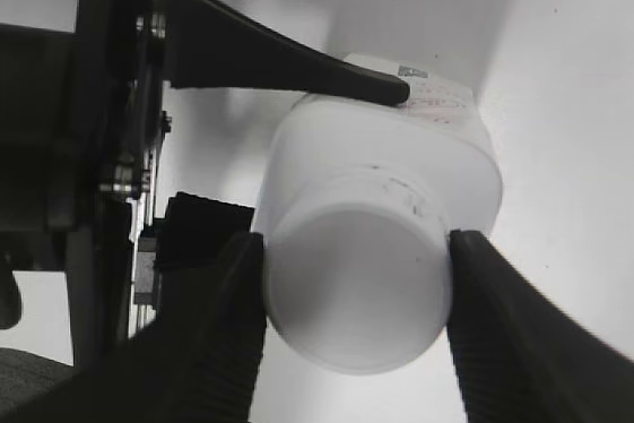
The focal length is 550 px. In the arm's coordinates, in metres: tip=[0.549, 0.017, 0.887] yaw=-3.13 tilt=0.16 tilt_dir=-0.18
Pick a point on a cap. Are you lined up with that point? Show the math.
Cap: at (356, 286)
Where the gripper would land: (358, 273)
Offset right in the image ≈ 0.002 m
Offset up in the image ≈ 0.008 m, after correcting for the viewing angle (in raw pixels, the point is below the landing spot)
Image right, in the arm's axes = (cos(yaw), sin(yaw)) = (cos(-3.13), sin(-3.13)) = (-1.000, -0.012)
Image up, in the arm's axes = (-sin(yaw), cos(yaw)) = (0.012, -1.000)
Move = offset right * image right + offset up * image up = 0.002 * (-1.000, -0.012) + 0.008 * (0.012, -1.000) = (-0.002, -0.008) m
New position = tip + move = (0.549, 0.017) + (-0.002, -0.008) = (0.547, 0.009) m
Length of the move = sqrt((-0.002)^2 + (-0.008)^2) = 0.008 m
Lined up (within 0.02 m)? 0.008 < 0.02, so yes
